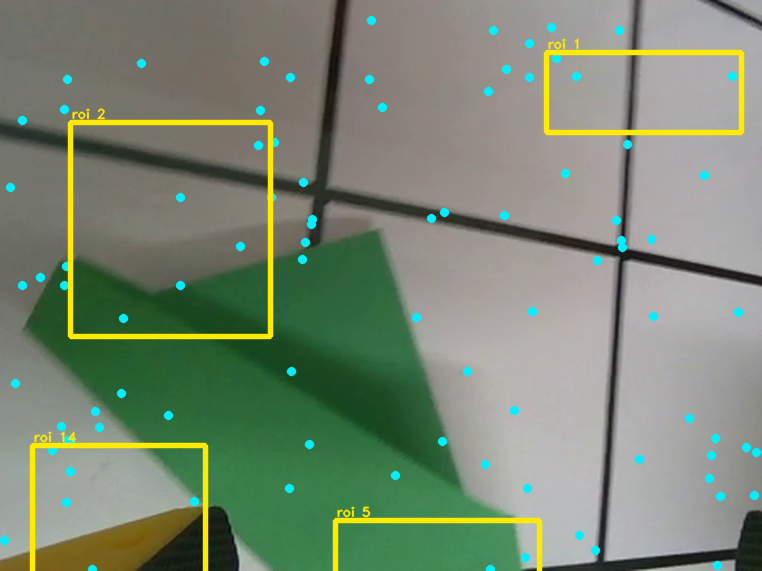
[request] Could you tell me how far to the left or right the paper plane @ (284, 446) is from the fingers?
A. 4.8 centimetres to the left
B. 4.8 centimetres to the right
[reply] A
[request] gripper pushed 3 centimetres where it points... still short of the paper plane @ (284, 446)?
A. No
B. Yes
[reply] B
